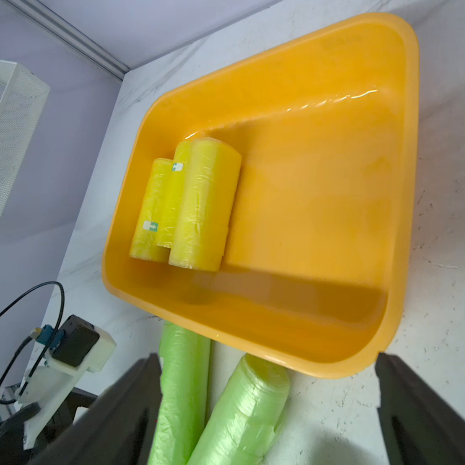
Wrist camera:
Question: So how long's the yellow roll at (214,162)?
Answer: 132mm

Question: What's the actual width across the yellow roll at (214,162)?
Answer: 56mm

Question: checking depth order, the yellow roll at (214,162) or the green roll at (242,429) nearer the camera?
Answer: The green roll

